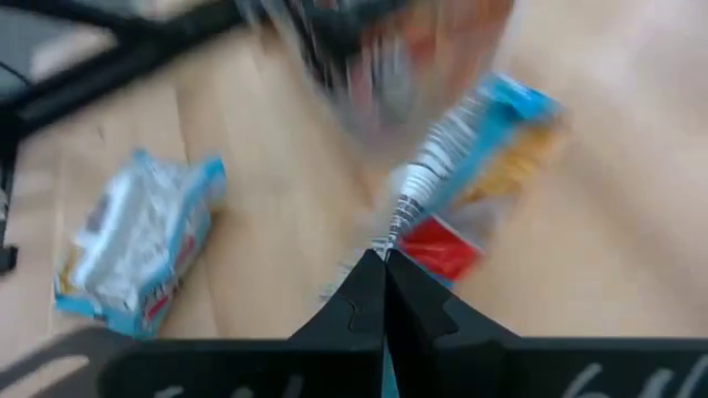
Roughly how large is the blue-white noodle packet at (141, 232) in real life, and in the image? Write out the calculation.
True size ≈ 12.2 cm
Edge pixels: (96, 319), (178, 162)
Apparent size = √((178 - 96)² + (319 - 162)²) = 177 px
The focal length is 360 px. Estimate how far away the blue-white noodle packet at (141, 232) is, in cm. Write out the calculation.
Depth = focal length × true size / apparent size = 360 × 12.2 / 177 = 24.8 cm
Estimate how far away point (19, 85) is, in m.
0.43
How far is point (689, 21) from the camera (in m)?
0.27
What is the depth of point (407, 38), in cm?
18.7
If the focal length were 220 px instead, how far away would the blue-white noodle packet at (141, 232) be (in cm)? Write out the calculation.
Depth = focal length × true size / apparent size = 220 × 12.2 / 177 = 15.2 cm
